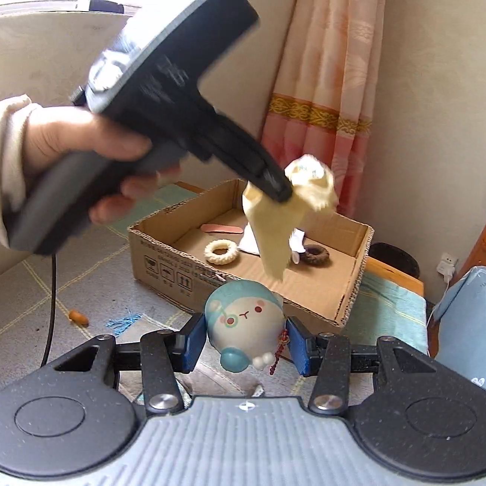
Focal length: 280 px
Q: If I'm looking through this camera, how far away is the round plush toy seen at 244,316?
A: Approx. 0.122 meters.
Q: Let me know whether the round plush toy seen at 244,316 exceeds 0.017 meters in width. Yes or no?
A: Yes.
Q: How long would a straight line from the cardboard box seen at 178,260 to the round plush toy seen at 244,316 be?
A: Approx. 0.171 meters.
